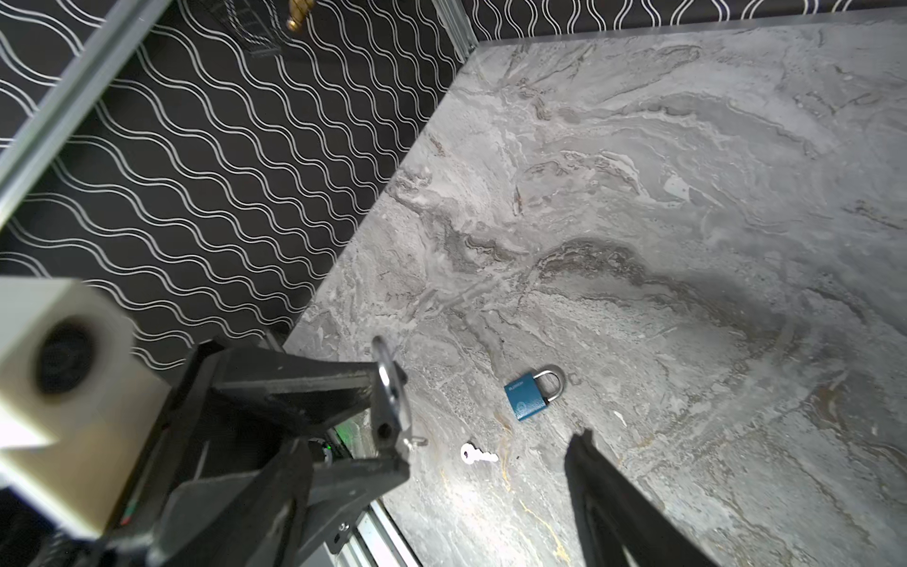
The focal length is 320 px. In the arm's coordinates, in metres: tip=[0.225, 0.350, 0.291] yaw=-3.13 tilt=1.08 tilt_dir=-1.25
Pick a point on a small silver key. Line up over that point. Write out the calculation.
Small silver key: pixel (470, 453)
Going straight down, the gripper lands at: (579, 465)
Offset right in the picture ≈ -0.114 m
Offset up in the picture ≈ 0.013 m
Picture right, in the arm's axes = (cos(yaw), sin(yaw)) = (cos(-3.13), sin(-3.13)) = (-1.000, -0.012)
Picture up, in the arm's axes = (-sin(yaw), cos(yaw)) = (0.012, -1.000)
Move = offset right × picture right + offset up × picture up = -0.114 × (-1.000, -0.012) + 0.013 × (0.012, -1.000) = (0.114, -0.012) m
Target = tip + move = (0.225, 0.350) + (0.114, -0.012) = (0.339, 0.338) m
Distance to move = √(0.114² + (-0.012)²) = 0.115 m
Lined up already (within 0.02 m)? 0.115 ≥ 0.02, so no
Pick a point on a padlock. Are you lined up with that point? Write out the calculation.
Padlock: pixel (524, 394)
Going straight down, the gripper lands at: (579, 465)
Offset right in the picture ≈ -0.040 m
Offset up in the picture ≈ 0.063 m
Picture right, in the arm's axes = (cos(yaw), sin(yaw)) = (cos(-3.13), sin(-3.13)) = (-1.000, -0.012)
Picture up, in the arm's axes = (-sin(yaw), cos(yaw)) = (0.012, -1.000)
Move = offset right × picture right + offset up × picture up = -0.040 × (-1.000, -0.012) + 0.063 × (0.012, -1.000) = (0.041, -0.063) m
Target = tip + move = (0.225, 0.350) + (0.041, -0.063) = (0.266, 0.287) m
Distance to move = √(0.041² + (-0.063)²) = 0.075 m
Lined up (within 0.02 m)? 0.075 ≥ 0.02, so no
